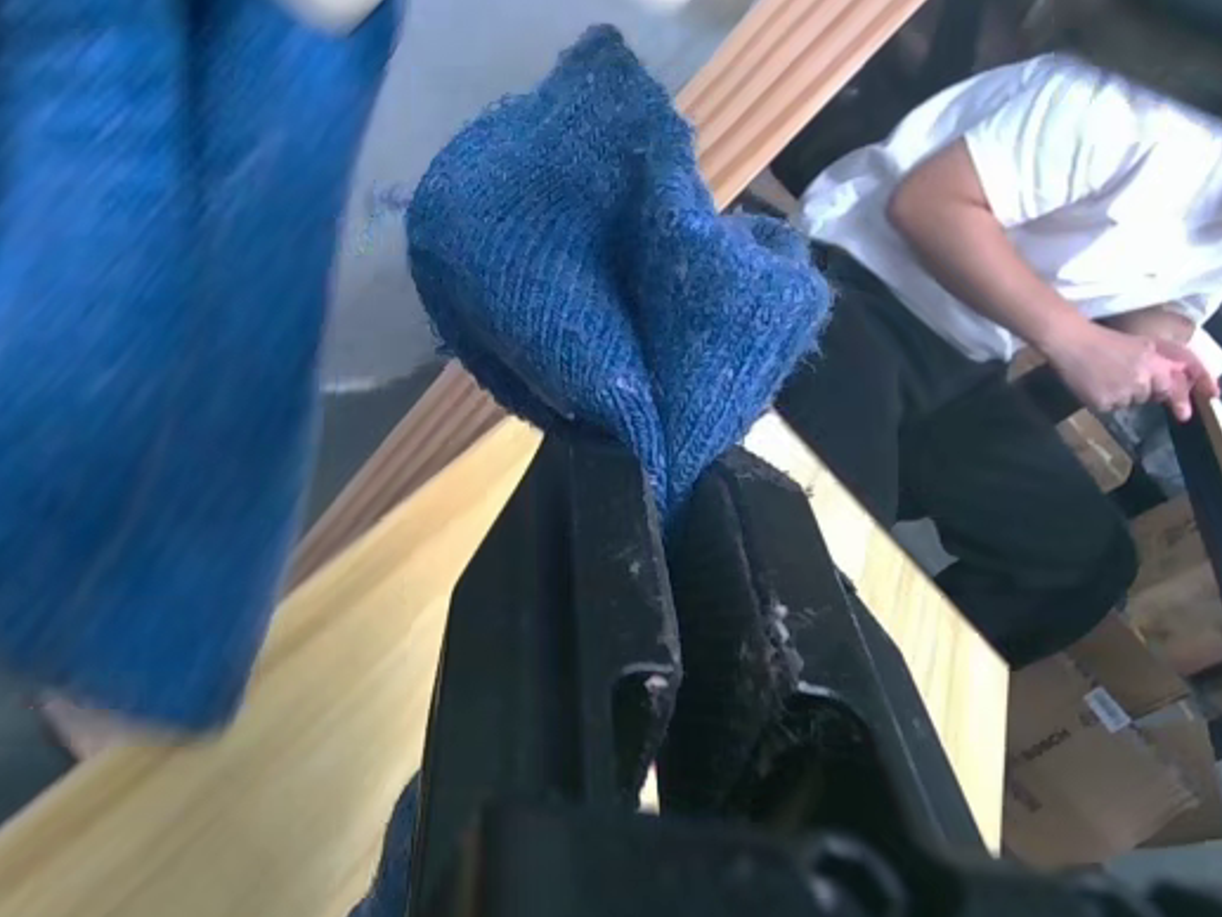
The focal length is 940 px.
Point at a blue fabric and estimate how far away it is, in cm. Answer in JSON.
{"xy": [587, 282], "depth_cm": 8.8}
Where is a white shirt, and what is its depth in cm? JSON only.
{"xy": [1112, 183], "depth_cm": 91.3}
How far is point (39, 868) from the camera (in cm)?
23.2
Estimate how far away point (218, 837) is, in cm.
25.1
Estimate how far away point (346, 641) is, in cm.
31.3
